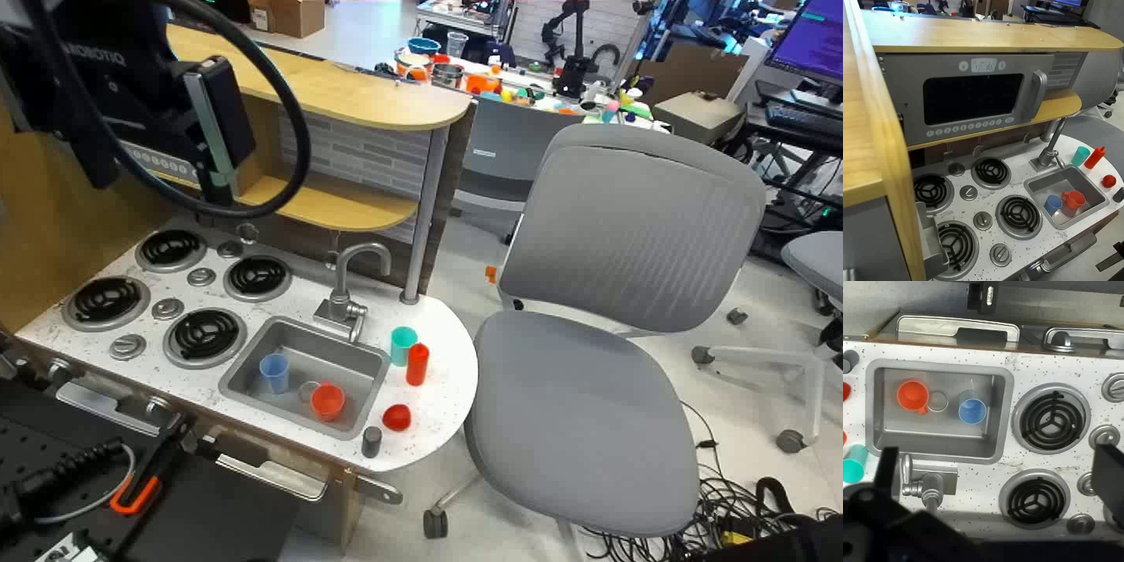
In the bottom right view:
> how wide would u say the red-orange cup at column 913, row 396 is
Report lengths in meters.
about 0.059 meters
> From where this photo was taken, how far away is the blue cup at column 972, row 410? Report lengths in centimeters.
about 63.5 centimeters
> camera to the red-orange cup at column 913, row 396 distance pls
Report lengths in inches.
about 26.0 inches
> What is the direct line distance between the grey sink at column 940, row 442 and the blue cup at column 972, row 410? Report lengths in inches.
about 4.2 inches
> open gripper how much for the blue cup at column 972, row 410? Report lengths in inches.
about 1.9 inches
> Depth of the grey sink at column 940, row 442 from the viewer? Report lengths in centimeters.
about 70.0 centimeters
